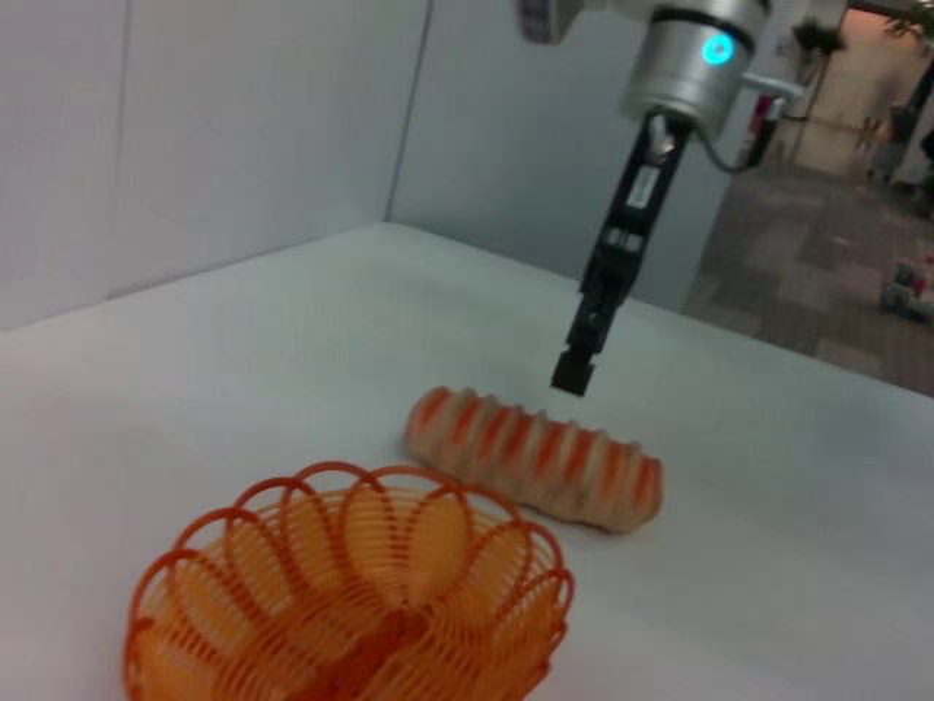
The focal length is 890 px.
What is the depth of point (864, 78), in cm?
465.8
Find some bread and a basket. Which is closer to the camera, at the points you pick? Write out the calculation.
Bread: pixel (539, 454), depth: about 44.5 cm
Basket: pixel (352, 599), depth: about 34.2 cm
Compare the depths: 34.2 < 44.5
Answer: basket
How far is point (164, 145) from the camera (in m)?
0.575
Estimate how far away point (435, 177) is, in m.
0.897
